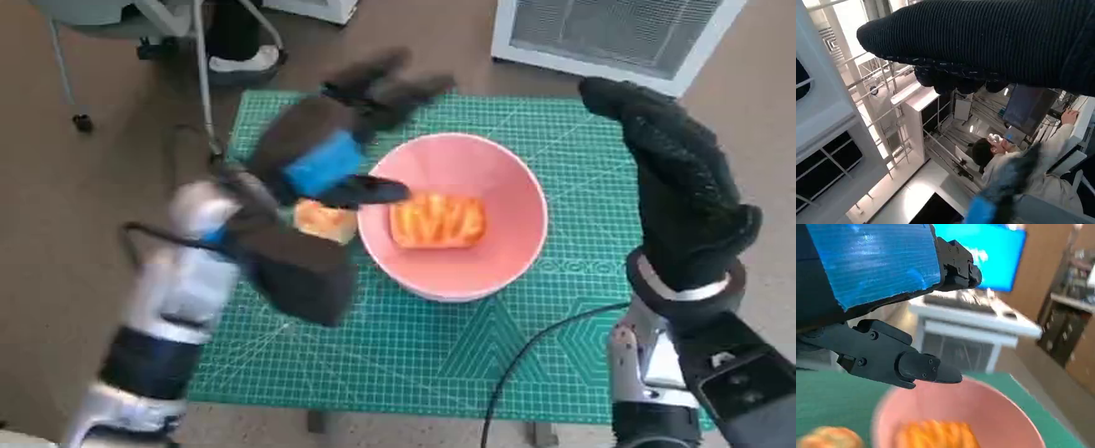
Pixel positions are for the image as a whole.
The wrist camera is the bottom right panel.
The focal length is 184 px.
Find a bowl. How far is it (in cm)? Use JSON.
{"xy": [992, 405], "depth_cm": 29.5}
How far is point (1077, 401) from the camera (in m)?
1.73
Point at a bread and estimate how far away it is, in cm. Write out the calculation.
Position in the image: (933, 433)
Edges: (895, 433), (974, 433)
Size in the image = 974 - 895 = 79 px
Physical size ≈ 10.2 cm
Depth = focal length * physical size / size in the image = 184 * 10.2 / 79 = 23.8 cm
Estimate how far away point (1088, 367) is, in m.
2.01
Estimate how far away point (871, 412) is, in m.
0.32
